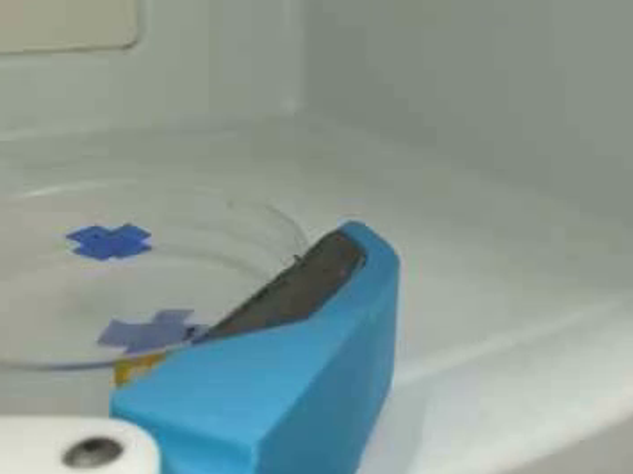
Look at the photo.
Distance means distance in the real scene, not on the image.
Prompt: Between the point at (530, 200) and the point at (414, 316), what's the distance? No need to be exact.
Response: 9 cm

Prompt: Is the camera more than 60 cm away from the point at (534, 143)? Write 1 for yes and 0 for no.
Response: 0

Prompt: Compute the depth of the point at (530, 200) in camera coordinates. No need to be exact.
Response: 27 cm

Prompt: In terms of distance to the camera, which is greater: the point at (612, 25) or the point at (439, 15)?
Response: The point at (439, 15)

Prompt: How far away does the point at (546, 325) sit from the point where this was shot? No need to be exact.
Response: 21 cm

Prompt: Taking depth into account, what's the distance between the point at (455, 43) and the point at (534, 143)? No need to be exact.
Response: 5 cm

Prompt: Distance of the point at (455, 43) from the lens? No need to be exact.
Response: 29 cm

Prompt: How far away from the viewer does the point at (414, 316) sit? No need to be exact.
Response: 21 cm

